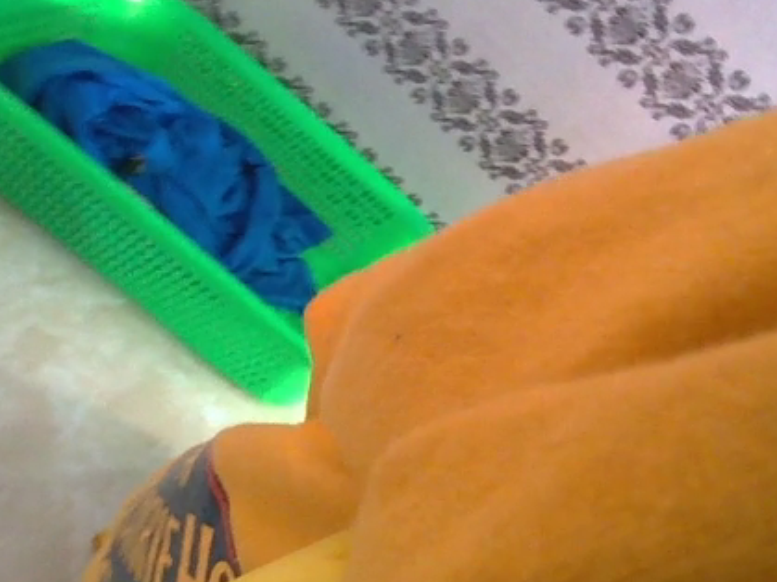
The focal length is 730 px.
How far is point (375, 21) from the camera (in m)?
0.633
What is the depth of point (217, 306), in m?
0.472
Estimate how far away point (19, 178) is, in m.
0.471
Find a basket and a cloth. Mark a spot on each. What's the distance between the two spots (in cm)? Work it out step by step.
Basket: at (110, 10), depth ≈ 58.4 cm
Cloth: at (204, 177), depth ≈ 55.6 cm
Gap in the image plane ≈ 16.4 cm
Depth gap = 58.4 - 55.6 = 2.8 cm
Distance = √(gap in the image plane² + depth gap²) = √(16.4² + 2.8²) = 16.6 cm
